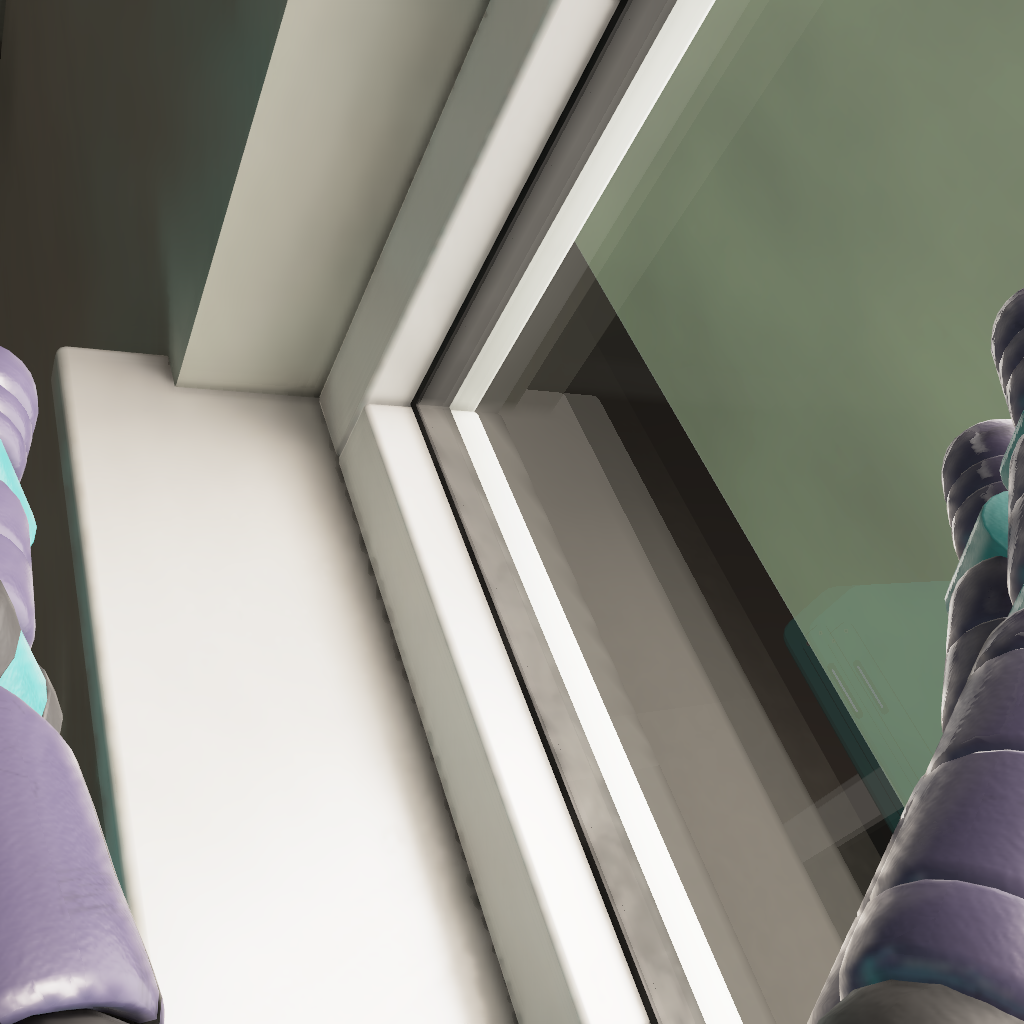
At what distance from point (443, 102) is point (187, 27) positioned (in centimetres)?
17.7

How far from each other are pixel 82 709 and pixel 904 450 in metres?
1.848

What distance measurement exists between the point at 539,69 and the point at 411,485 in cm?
21.2

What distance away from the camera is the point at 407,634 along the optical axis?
1.622 feet

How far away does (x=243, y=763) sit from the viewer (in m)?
0.429

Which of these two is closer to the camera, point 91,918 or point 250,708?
point 91,918

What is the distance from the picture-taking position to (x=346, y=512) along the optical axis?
1.809 ft

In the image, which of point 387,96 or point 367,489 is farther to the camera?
point 367,489

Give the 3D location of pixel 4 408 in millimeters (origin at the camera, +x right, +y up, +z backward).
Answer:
(-57, 12, -108)

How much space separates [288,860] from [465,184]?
0.311 meters

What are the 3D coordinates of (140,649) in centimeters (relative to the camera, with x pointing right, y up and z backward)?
(-16.9, -6.3, -44.2)

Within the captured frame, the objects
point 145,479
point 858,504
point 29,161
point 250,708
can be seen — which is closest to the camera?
point 250,708

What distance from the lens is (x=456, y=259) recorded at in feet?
1.584

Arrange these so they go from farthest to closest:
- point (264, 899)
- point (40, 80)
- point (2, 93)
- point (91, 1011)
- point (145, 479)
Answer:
point (2, 93) → point (40, 80) → point (145, 479) → point (264, 899) → point (91, 1011)

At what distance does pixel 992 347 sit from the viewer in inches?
4.33

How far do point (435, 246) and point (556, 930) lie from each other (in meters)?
0.314

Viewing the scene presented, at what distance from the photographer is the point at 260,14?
17.09 inches

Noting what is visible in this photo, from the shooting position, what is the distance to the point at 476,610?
479 millimetres

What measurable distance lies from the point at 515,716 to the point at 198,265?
11.38 inches

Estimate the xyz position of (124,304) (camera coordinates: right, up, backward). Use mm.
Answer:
(-268, 143, -671)

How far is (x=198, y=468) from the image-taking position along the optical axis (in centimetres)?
52.4

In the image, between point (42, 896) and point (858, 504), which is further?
point (858, 504)

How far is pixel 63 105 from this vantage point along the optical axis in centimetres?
90.5
